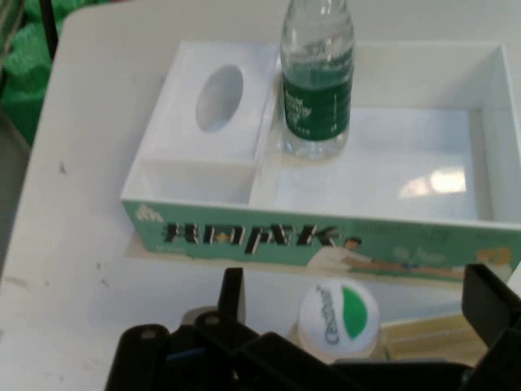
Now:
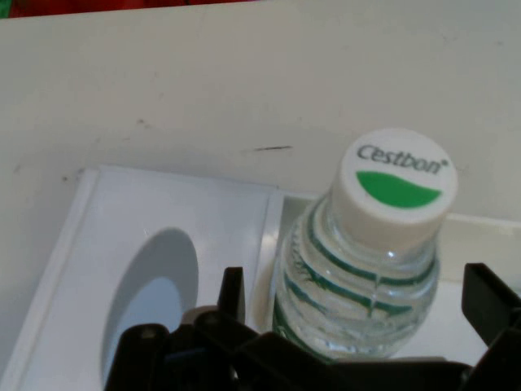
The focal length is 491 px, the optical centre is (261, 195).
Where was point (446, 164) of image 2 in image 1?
out of view
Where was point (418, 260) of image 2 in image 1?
[334, 11]
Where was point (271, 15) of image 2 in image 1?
out of view
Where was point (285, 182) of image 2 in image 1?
hidden
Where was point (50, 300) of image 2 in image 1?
[168, 94]
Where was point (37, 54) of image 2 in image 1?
[138, 20]
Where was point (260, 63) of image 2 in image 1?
[280, 10]
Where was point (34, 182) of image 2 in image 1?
[143, 83]
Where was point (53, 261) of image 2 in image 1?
[168, 80]
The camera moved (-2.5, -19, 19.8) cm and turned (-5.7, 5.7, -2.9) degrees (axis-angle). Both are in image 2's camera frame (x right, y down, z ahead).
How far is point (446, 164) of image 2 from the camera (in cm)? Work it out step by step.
Match in image 1: out of view, so can't triangulate
Estimated depth ≈ 13.3 cm
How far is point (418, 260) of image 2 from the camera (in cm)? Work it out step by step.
Match in image 1: (334, 11)
Lens distortion: small
With the camera's turn undone = (334, 11) rotated by (5.7, -5.7, 2.9) degrees = (297, -42)
Disparity in y = -42 - 260 = -302 px
Pixels from centre = -42 - 195 = -237 px
Depth = (focal length * move down - pixels from centre * move ahead) / disparity = (491 * (-19) - (-237) * 19.8) / (-302) = (-9329 - (-4692.6)) / (-302) = -4636.4 / (-302) = 15.4 cm
